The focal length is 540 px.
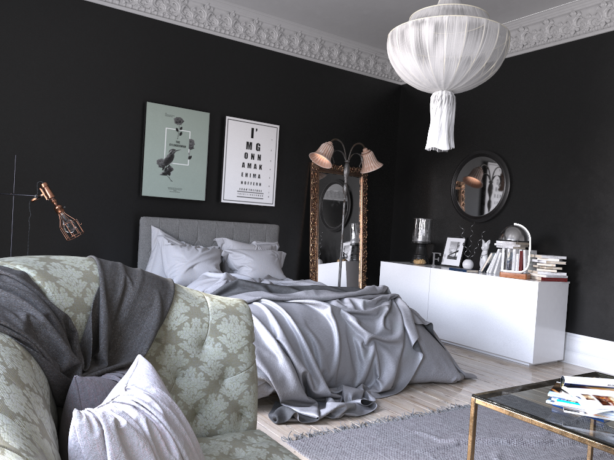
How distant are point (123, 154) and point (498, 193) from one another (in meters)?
4.45

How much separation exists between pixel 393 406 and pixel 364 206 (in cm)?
417

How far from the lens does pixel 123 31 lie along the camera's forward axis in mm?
5993

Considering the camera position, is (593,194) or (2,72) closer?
(2,72)

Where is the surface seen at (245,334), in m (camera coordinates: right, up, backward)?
(-0.27, -0.45, -2.36)

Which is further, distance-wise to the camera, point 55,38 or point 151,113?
point 151,113

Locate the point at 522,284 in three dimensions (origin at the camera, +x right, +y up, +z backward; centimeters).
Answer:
(224, -56, -567)

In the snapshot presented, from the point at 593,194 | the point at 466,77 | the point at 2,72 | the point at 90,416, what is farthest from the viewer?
the point at 593,194

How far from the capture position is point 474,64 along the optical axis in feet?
10.9

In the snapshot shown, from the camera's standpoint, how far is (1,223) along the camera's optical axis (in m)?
5.41

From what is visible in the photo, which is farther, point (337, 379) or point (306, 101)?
point (306, 101)

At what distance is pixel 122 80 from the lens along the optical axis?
601cm

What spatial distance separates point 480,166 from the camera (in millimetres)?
6957

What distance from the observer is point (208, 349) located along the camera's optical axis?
7.45ft

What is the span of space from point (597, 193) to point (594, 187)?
8 centimetres

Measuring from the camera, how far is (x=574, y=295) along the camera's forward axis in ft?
19.3

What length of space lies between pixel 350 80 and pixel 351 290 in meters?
3.69

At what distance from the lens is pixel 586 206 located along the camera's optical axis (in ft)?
19.1

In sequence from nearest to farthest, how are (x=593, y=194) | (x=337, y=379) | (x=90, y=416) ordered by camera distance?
1. (x=90, y=416)
2. (x=337, y=379)
3. (x=593, y=194)

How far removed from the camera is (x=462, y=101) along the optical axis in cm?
729

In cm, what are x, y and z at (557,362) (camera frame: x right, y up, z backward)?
(270, -143, -585)

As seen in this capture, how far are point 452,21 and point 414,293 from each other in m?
4.27

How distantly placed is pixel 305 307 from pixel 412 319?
3.29 feet
